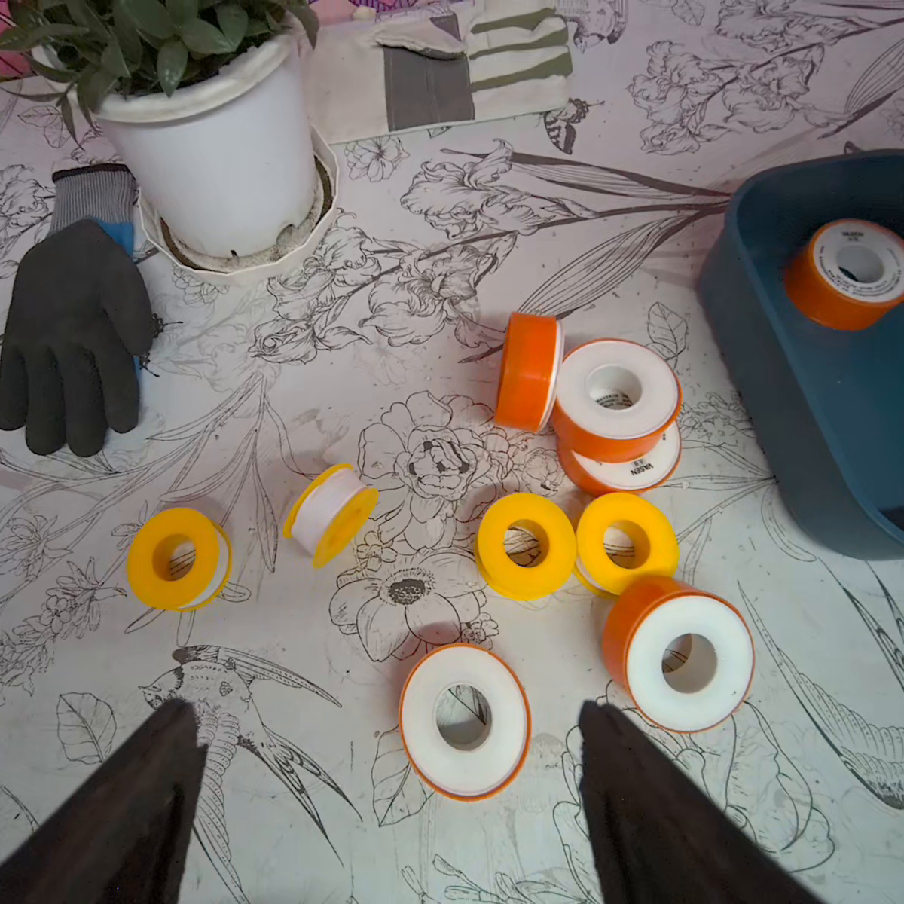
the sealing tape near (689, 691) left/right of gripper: Right
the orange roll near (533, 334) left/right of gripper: Right
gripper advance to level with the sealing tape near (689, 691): 12.2 cm
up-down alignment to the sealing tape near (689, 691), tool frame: Down 14.4 cm
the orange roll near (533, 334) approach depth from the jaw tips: 24.6 cm
